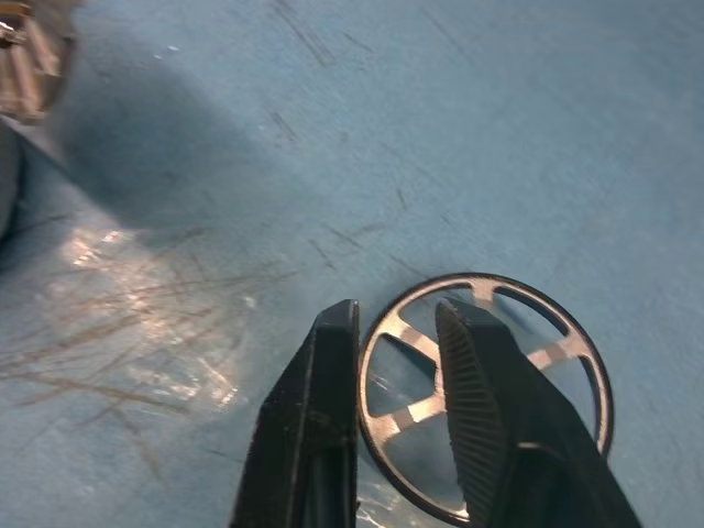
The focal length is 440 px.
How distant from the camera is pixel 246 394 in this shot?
0.149 m

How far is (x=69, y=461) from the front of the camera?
5.31 inches

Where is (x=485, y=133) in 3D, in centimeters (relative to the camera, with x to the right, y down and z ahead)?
(6.7, -6.3, 21.2)

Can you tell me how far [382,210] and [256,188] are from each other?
0.052m

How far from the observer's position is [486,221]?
189mm

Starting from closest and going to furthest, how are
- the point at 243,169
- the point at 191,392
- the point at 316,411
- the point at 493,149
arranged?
the point at 316,411 → the point at 191,392 → the point at 243,169 → the point at 493,149

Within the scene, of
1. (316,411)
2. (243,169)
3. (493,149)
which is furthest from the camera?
(493,149)

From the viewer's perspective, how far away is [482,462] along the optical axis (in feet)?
0.231

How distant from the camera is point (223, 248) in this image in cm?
16.4

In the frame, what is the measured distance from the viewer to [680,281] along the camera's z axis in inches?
7.69

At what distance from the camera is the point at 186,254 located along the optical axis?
0.528 ft

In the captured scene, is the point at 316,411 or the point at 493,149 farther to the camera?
the point at 493,149

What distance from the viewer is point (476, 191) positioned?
0.641ft

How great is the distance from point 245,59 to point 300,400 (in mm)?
180

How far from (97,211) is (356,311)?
0.115 m

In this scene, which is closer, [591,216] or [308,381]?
[308,381]

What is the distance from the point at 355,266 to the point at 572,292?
0.092 m

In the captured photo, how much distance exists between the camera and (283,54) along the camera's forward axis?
20.6 cm

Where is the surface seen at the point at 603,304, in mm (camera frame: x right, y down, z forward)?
(107, 17, 182)

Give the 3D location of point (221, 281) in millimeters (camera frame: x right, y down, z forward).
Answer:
(-46, 6, 160)

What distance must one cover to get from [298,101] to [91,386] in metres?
0.141

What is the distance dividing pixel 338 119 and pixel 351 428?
16.1cm

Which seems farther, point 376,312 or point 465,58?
point 465,58
